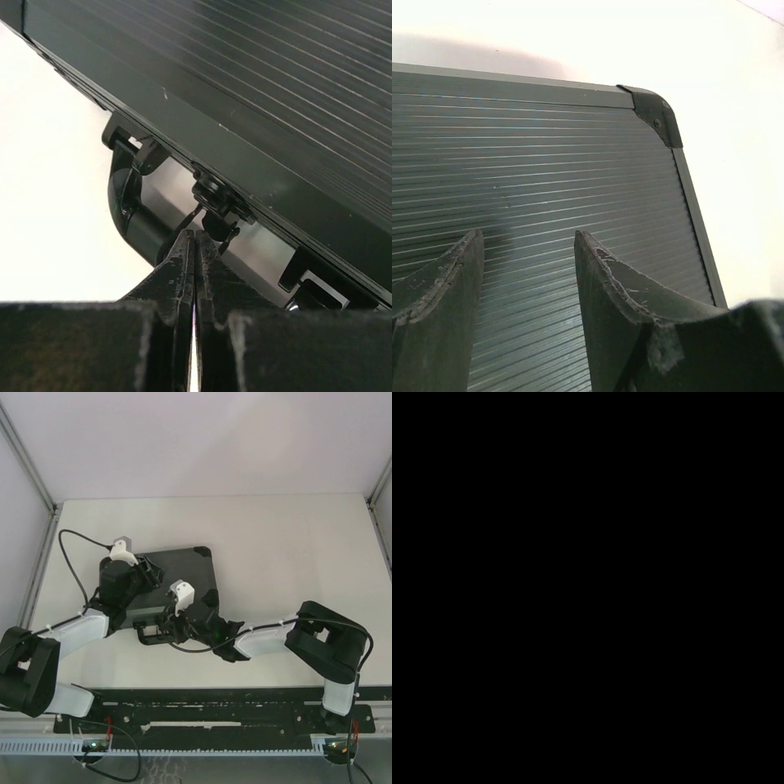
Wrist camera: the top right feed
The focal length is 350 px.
Say the depth of the bare white table at <755, 204>.
51.0 centimeters
Tell which is farther away: the surface at <716, 224> or the surface at <468, 189>.
The surface at <716, 224>
How far does the camera sit from the surface at <764, 372>?
3.6 centimeters
Is the surface at <419, 130> more than 30 centimeters from where the picture was taken? Answer yes or no.
No
